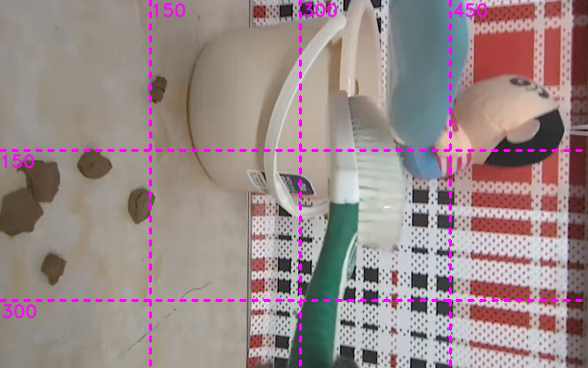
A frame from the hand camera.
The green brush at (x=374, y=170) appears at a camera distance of 0.16 m.
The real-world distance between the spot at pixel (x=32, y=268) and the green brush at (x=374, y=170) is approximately 0.24 m.
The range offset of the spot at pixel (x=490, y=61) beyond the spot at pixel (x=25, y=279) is 0.26 m.
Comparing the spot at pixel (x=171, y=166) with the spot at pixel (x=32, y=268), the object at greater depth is the spot at pixel (x=171, y=166).
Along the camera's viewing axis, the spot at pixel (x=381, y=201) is 0.16 m out.
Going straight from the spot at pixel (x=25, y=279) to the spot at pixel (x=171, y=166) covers 0.17 m.
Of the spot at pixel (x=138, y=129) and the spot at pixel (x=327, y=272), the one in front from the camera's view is the spot at pixel (x=327, y=272).
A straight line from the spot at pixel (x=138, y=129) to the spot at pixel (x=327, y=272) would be 0.30 m long.
